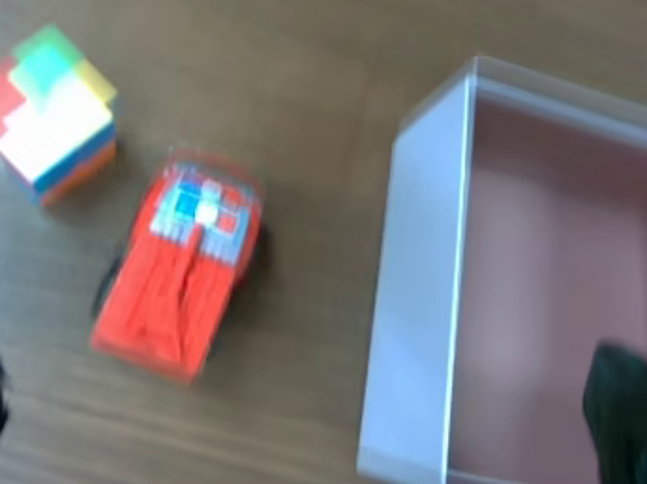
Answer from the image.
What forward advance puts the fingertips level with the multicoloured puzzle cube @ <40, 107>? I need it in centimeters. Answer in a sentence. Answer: Along the tool axis, the multicoloured puzzle cube @ <40, 107> sits beyond the tool tip by 19.1 centimeters.
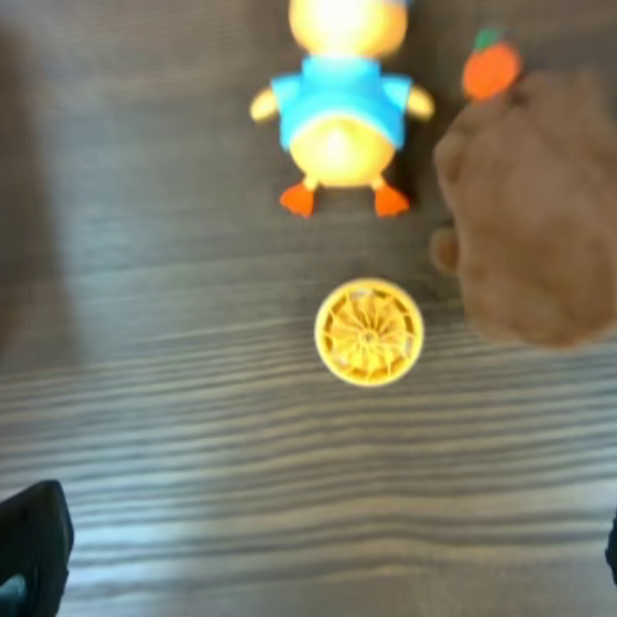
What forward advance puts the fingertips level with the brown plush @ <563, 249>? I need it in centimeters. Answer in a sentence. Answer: Along the tool axis, the brown plush @ <563, 249> sits beyond the tool tip by 12.0 centimeters.
